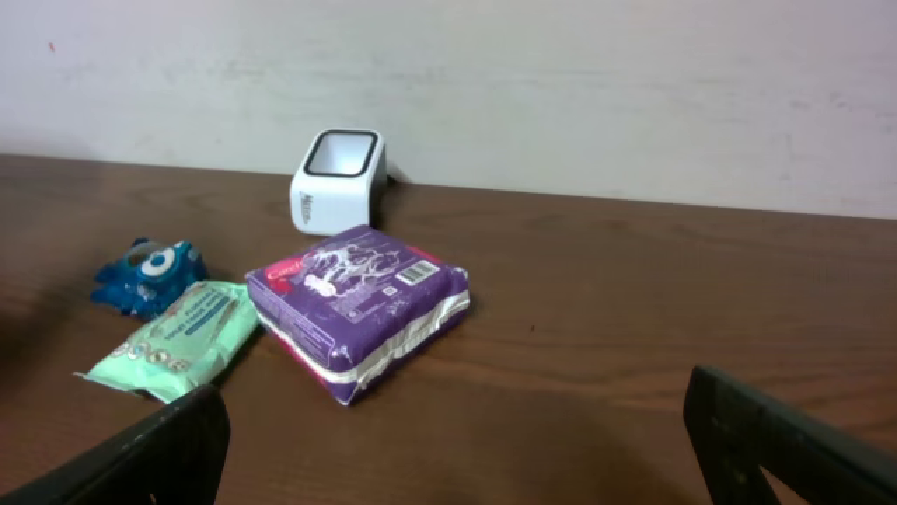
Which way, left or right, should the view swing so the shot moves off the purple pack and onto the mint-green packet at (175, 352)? left
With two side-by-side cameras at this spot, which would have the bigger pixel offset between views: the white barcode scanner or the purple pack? the purple pack
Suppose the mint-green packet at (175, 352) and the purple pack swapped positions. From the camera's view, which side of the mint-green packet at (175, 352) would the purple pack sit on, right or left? left
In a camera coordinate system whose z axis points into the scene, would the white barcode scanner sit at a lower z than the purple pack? no
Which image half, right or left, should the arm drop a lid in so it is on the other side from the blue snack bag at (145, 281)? right
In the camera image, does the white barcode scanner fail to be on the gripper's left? no
